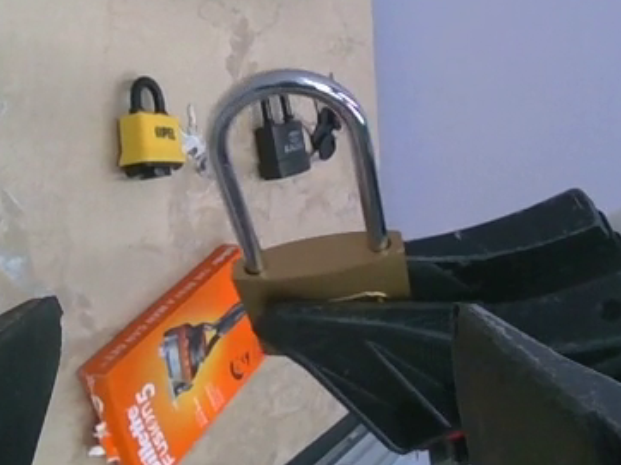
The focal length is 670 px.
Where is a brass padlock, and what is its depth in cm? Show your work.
Location: (337, 266)
Edge pixels: (225, 205), (376, 177)
Size in pixels = sqrt((376 - 225)**2 + (205 - 177)**2) = 154 px
Physical size ~ 4.6 cm
Depth = focal length * physical size / size in pixels = 670 * 4.6 / 154 = 20.0 cm
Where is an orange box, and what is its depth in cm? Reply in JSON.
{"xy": [162, 381], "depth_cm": 45.8}
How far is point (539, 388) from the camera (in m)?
0.096
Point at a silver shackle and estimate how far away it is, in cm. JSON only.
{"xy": [299, 83], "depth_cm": 17.7}
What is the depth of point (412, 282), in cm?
23.6
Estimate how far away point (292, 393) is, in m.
0.645
